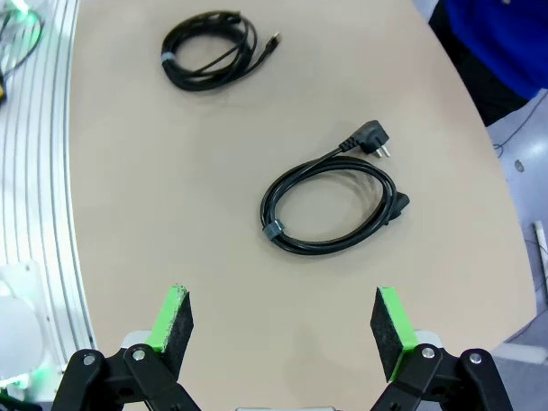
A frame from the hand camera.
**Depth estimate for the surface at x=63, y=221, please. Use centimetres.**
46.5 centimetres

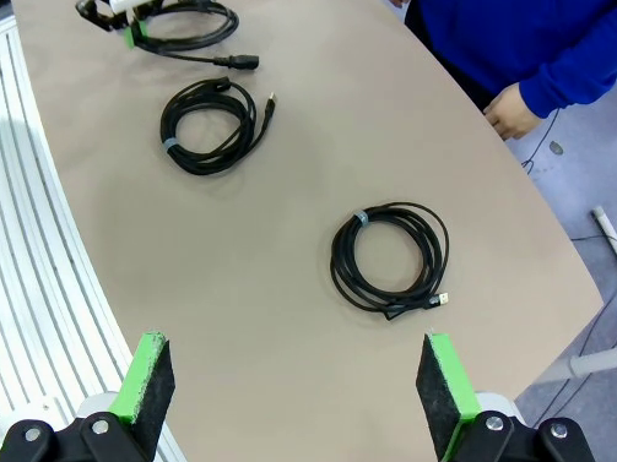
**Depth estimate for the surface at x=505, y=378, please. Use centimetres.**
50.0 centimetres

